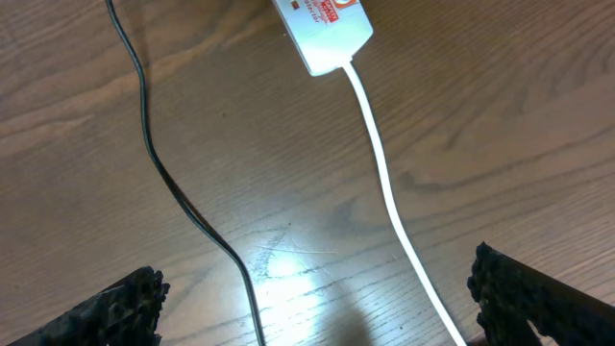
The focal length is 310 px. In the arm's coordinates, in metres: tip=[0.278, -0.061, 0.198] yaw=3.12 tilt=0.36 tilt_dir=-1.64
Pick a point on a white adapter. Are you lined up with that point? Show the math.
White adapter: at (328, 24)
Spot straight below the gripper: (301, 192)
Gap right in the picture ≈ 0.022 m
Gap up in the picture ≈ 0.147 m
Picture right, in the arm's axes = (cos(yaw), sin(yaw)) = (cos(3.12), sin(3.12)) = (-1.000, 0.022)
Picture up, in the arm's axes = (-sin(yaw), cos(yaw)) = (-0.022, -1.000)
Move = gap right × picture right + gap up × picture up = 0.022 × (-1.000, 0.022) + 0.147 × (-0.022, -1.000) = (-0.025, -0.147) m
Goal = tip + move = (0.278, -0.061) + (-0.025, -0.147) = (0.253, -0.208) m
Length of the move = √((-0.025)² + (-0.147)²) = 0.149 m
Lined up (within 0.02 m)? 0.149 ≥ 0.02, so no
